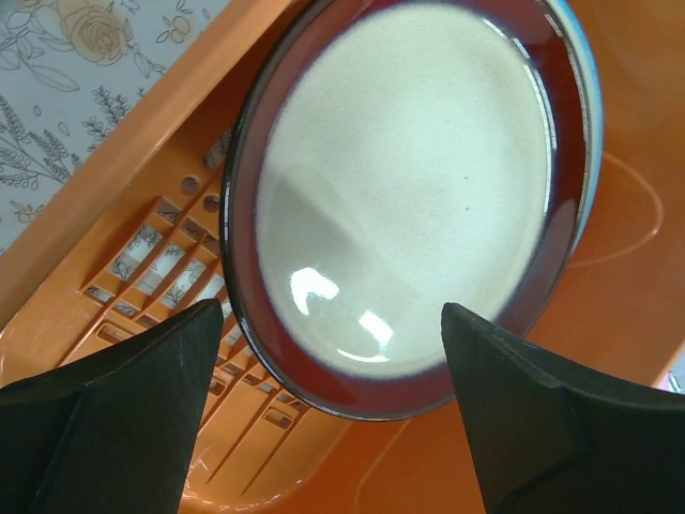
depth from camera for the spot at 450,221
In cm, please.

20.8 cm

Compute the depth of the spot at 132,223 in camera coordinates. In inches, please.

8.7 in

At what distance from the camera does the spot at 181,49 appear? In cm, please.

22.1 cm

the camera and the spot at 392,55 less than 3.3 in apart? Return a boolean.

false

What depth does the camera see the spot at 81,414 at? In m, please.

0.069 m

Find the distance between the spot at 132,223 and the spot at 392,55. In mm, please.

155 mm

